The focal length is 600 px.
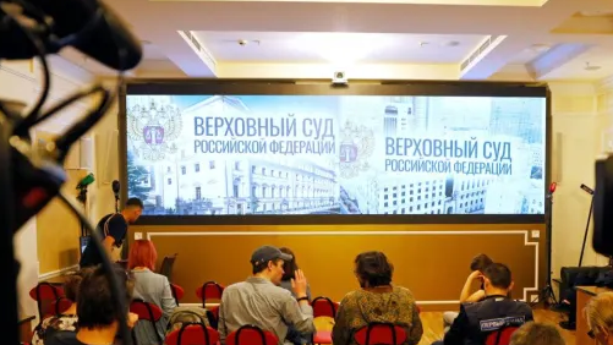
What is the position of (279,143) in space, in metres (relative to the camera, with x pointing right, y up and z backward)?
(-0.32, 0.34, -7.56)

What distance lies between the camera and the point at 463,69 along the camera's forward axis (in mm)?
7257

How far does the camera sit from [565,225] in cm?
789

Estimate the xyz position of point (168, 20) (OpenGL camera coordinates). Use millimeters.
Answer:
(-1081, 1192, -5006)

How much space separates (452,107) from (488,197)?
124cm

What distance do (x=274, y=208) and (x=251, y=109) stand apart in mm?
1258

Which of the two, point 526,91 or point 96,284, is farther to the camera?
point 526,91

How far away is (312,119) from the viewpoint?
7.53 m

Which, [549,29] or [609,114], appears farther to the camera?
[609,114]

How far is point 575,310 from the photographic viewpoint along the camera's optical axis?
5750mm

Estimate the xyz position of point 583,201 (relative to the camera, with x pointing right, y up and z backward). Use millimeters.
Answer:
(3768, -387, -7845)

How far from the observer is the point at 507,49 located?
5875 millimetres

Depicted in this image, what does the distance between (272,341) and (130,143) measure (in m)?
4.89

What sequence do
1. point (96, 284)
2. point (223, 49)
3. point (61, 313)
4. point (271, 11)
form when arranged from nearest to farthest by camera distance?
point (96, 284)
point (61, 313)
point (271, 11)
point (223, 49)

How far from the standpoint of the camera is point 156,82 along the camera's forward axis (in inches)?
300

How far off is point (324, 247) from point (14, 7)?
6.93 meters

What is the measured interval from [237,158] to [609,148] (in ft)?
15.6

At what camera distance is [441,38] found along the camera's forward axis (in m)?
6.28

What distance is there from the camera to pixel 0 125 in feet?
1.70

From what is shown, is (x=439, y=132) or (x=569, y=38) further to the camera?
(x=439, y=132)

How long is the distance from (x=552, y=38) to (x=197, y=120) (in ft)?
13.8

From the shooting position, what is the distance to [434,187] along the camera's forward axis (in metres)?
7.51

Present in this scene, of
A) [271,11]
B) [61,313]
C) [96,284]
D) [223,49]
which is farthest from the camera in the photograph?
[223,49]
